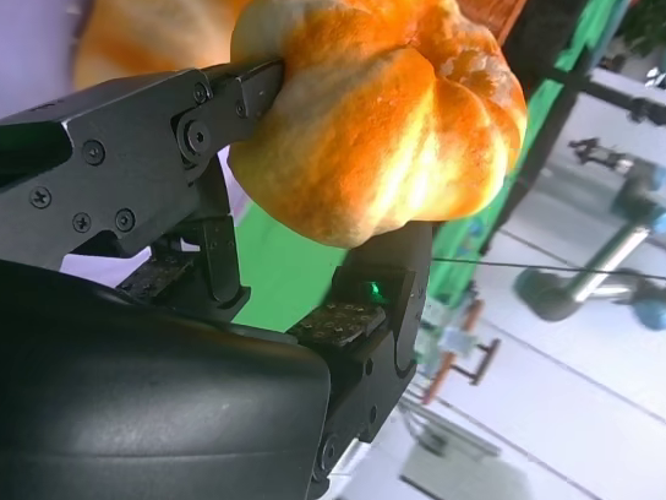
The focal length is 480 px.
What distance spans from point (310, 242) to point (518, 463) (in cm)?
173.0

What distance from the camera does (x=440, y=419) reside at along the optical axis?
4.641ft

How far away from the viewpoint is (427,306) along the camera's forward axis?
92.2cm

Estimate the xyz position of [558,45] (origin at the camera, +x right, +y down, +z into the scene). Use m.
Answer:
(0.409, -0.369, 0.845)

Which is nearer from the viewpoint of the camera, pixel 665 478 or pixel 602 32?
pixel 602 32

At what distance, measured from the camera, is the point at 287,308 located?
0.51 metres

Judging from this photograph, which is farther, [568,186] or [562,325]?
[562,325]

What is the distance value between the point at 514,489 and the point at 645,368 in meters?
0.85

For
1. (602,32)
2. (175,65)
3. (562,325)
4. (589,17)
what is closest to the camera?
(175,65)

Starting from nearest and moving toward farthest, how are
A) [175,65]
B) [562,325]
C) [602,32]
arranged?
[175,65] < [602,32] < [562,325]

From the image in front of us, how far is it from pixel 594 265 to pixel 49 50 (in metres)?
1.44

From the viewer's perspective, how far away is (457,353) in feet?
2.95

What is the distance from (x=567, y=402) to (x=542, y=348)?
0.21m

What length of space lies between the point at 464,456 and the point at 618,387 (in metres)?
0.85

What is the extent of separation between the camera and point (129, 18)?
7.74 inches

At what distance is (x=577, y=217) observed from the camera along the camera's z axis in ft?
5.84

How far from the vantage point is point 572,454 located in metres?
1.75

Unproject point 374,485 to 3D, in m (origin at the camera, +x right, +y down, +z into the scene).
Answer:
(0.162, 0.928, 1.870)

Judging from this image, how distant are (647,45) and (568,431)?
331.6 centimetres

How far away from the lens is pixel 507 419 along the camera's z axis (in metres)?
1.83

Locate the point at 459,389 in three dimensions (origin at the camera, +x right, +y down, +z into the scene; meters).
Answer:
(0.508, 0.557, 1.903)

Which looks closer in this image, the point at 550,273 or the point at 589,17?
the point at 589,17

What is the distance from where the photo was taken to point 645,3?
10.602 ft
